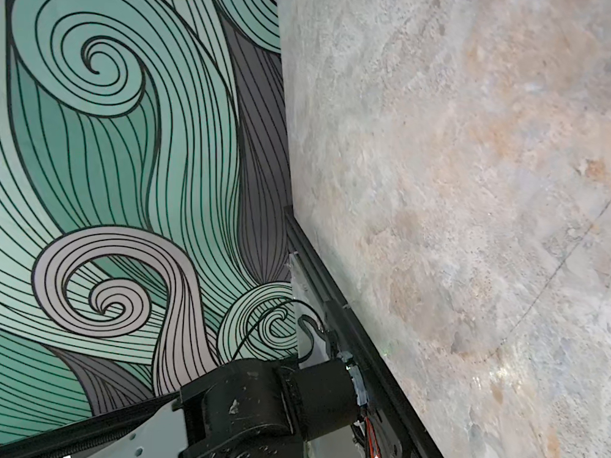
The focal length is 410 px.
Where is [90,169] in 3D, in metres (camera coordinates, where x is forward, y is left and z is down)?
(0.585, 0.242, -0.062)

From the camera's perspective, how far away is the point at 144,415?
0.72m

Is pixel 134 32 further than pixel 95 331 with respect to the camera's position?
No

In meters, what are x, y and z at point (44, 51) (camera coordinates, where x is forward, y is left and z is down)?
(0.532, 0.254, -0.167)

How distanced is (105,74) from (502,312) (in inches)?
20.24

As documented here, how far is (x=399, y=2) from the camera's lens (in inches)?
9.87

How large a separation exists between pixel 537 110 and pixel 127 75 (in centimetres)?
50.5

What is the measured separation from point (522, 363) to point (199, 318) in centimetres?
59.6

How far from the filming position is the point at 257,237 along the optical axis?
677 millimetres

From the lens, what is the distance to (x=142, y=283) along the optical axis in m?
0.66

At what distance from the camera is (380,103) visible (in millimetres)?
292

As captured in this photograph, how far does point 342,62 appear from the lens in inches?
13.80

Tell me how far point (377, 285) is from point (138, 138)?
0.38 m

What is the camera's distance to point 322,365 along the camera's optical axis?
396 millimetres

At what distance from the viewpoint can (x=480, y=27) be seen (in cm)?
18.1

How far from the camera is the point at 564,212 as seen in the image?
0.14 m

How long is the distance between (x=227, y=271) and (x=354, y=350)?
32.8 cm

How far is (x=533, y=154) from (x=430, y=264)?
0.11 metres

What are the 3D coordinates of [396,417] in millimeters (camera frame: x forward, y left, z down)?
(329, -76, 148)

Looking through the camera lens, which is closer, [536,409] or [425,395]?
[536,409]

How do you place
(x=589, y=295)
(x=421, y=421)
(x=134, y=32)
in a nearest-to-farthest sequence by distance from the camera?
(x=589, y=295)
(x=421, y=421)
(x=134, y=32)

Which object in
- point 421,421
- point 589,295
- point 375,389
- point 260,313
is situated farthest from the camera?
point 260,313

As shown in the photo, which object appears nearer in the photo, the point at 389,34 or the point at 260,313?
the point at 389,34
